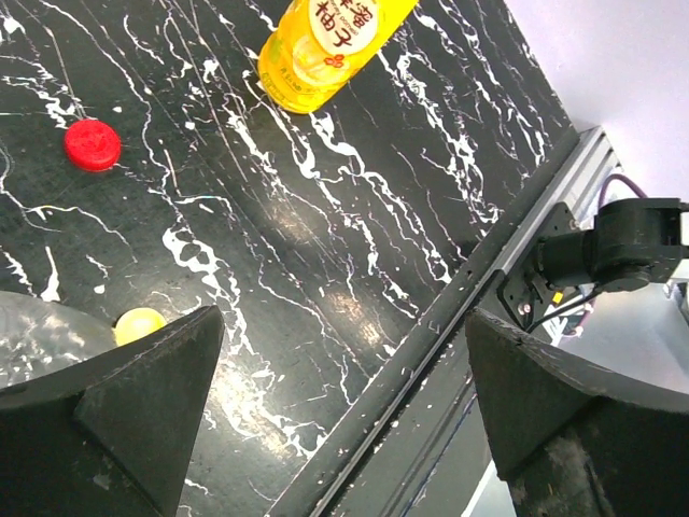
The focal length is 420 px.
nearer the camera? the metal rail at (431, 323) or the yellow cap at (140, 323) -> the yellow cap
Which would the camera see as farther away: the point at (446, 284) or the juice bottle at (328, 38)? -> the point at (446, 284)
Checking: how far is the red cap at (92, 144) from my camera right now? -> about 10.6 in
Say the depth of the point at (200, 252). -> about 12.1 in
What's the distance from my viewpoint to the point at (600, 259)? -> about 16.9 in
